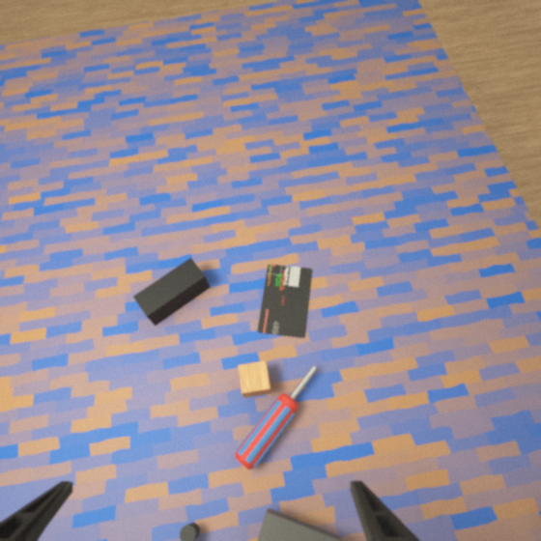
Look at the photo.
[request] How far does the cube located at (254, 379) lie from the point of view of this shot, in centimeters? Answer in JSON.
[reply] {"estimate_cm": 42.7}
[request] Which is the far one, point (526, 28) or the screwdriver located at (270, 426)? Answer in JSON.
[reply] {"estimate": "point (526, 28)"}
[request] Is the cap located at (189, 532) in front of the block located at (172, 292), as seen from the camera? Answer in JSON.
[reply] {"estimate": true}
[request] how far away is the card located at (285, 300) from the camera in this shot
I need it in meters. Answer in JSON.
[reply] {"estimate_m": 0.491}
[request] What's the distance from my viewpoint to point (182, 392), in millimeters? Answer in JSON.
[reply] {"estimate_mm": 453}
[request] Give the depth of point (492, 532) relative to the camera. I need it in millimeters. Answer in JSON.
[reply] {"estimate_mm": 387}
